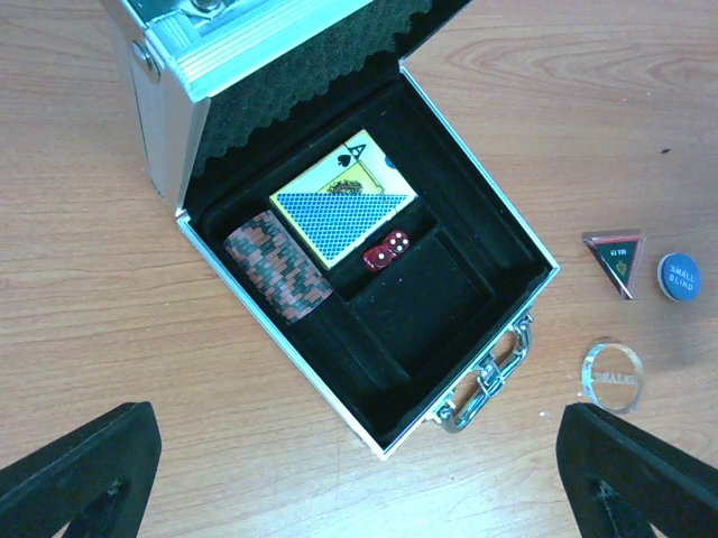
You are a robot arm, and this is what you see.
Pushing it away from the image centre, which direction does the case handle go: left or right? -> right
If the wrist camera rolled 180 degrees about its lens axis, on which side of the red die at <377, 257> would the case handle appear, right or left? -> left
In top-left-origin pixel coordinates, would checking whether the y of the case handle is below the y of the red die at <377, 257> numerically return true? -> no
